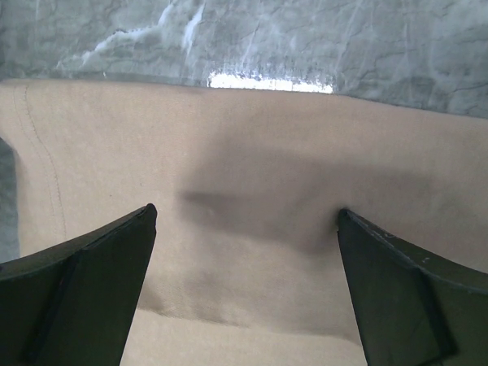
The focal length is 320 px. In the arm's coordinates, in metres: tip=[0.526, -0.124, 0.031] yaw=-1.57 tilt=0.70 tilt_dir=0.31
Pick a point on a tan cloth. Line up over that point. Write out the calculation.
Tan cloth: at (246, 172)
Where the gripper would land: (254, 207)
Gap right in the picture ≈ -0.004 m
Gap up in the picture ≈ 0.018 m
Picture right, in the arm's axes = (cos(yaw), sin(yaw)) = (cos(-1.57), sin(-1.57)) = (0.001, -1.000)
Picture up, in the arm's axes = (-sin(yaw), cos(yaw)) = (1.000, 0.001)
Move = gap right × picture right + gap up × picture up = -0.004 × (0.001, -1.000) + 0.018 × (1.000, 0.001) = (0.018, 0.004) m
New position = tip + move = (0.526, -0.124) + (0.018, 0.004) = (0.544, -0.120) m
Length of the move = √(0.018² + 0.004²) = 0.018 m
Already lined up (within 0.02 m)? 0.018 < 0.02, so yes
